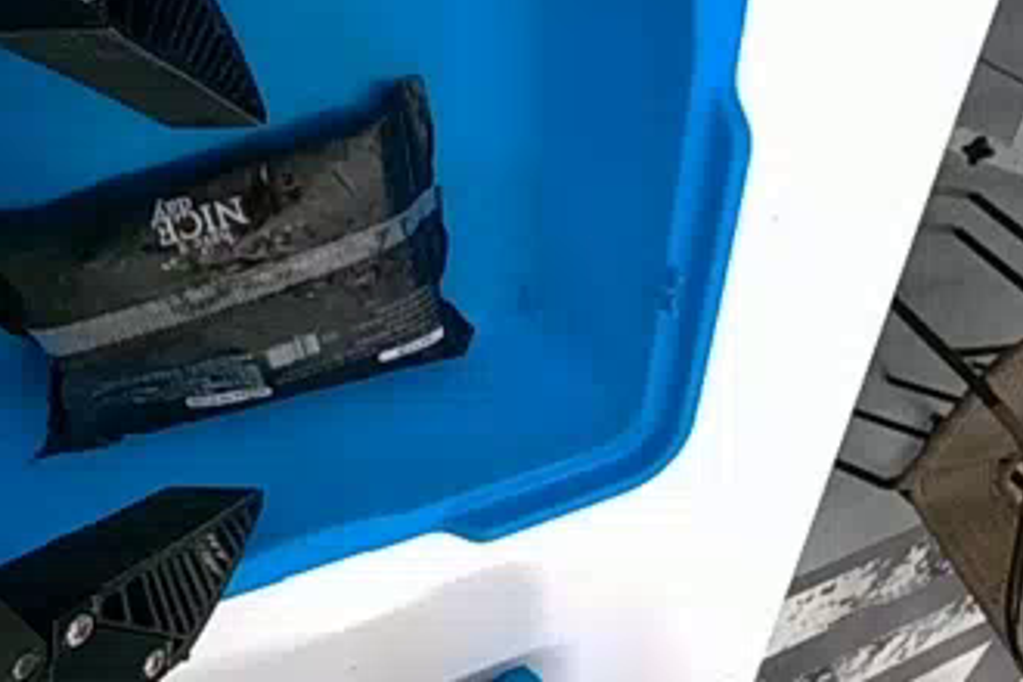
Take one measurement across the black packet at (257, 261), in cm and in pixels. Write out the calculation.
True span ≈ 12.5 cm
Endpoints: (3, 326), (442, 215)
Span in the image = √((442 - 3)² + (326 - 215)²) = 453 px
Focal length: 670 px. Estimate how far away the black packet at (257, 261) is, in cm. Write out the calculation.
Depth = focal length × true span / span in the image = 670 × 12.5 / 453 = 18.5 cm
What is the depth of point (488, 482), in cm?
20.5
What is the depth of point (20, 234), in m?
0.171
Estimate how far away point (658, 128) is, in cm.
17.3
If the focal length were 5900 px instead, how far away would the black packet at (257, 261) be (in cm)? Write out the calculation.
Depth = focal length × true span / span in the image = 5900 × 12.5 / 453 = 162.8 cm
